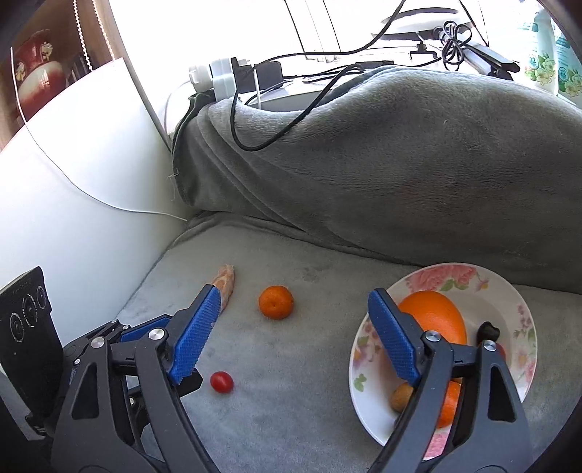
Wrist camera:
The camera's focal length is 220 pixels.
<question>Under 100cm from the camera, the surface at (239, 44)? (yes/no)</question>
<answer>yes</answer>
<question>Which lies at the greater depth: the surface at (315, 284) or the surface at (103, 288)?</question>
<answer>surface at (103, 288)</answer>
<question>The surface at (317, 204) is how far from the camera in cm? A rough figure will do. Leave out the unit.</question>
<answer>24</answer>
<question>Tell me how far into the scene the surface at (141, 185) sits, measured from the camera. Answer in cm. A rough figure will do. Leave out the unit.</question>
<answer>34</answer>
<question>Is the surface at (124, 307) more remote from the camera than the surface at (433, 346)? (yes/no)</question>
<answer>yes</answer>
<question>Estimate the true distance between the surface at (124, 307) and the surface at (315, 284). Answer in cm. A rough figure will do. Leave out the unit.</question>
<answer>37</answer>
